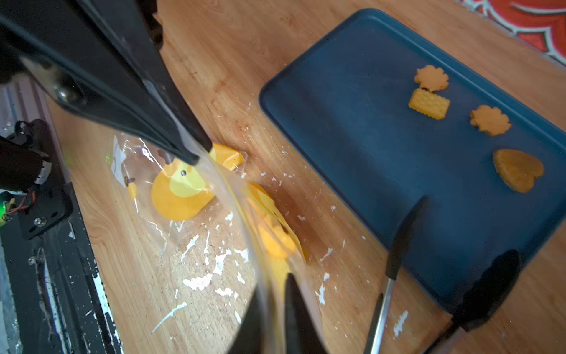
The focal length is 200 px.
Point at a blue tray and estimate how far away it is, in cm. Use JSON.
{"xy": [388, 155], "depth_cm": 28.1}
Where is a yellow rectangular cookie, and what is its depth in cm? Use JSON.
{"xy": [425, 102], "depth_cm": 28.8}
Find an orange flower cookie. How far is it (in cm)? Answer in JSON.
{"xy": [490, 121], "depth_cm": 27.1}
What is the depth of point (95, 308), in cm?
26.4
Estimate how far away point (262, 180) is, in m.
0.293
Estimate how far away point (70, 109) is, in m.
0.102
